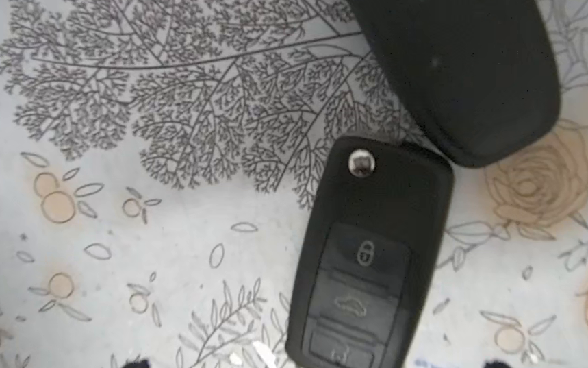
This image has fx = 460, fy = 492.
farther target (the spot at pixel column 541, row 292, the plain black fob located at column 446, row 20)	spot at pixel column 541, row 292
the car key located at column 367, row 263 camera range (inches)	4.7
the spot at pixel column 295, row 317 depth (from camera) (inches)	5.0
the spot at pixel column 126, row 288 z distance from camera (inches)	6.0
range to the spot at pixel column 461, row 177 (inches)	4.9
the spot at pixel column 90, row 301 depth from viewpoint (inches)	6.1
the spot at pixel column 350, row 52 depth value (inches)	4.9
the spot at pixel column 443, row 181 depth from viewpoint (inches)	4.4
